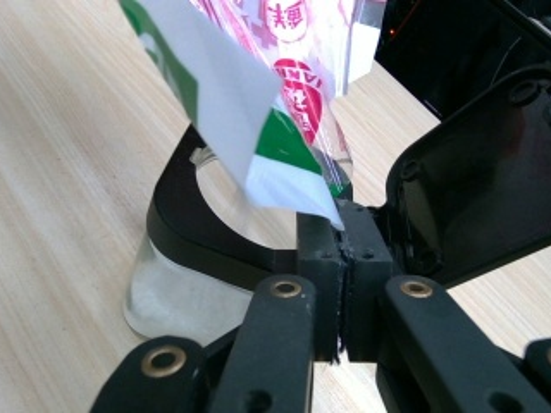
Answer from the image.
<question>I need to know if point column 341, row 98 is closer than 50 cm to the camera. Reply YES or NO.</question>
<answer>YES.</answer>
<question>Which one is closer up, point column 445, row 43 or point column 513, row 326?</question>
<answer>Point column 513, row 326 is in front.</answer>
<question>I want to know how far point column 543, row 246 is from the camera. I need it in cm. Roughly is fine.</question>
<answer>Roughly 9 cm from the viewpoint.</answer>
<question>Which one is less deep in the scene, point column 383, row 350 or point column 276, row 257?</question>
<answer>It looks like point column 383, row 350 is nearer.</answer>
